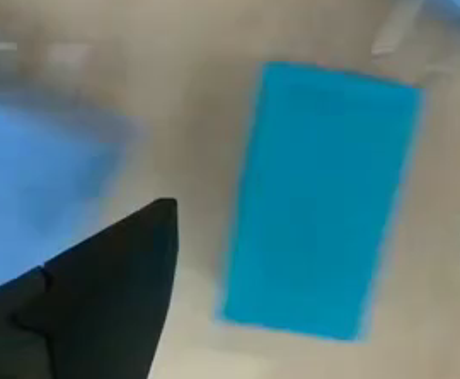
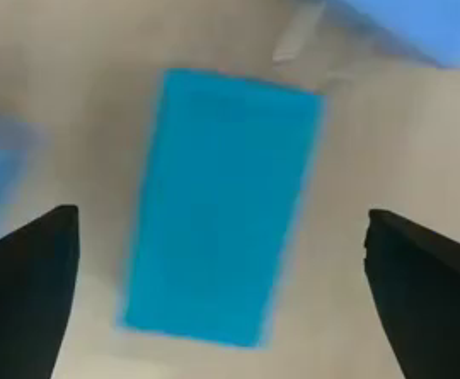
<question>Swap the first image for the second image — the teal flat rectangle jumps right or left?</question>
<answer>left</answer>
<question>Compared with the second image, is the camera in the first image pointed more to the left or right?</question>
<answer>left</answer>
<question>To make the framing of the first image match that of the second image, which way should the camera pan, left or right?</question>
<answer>right</answer>
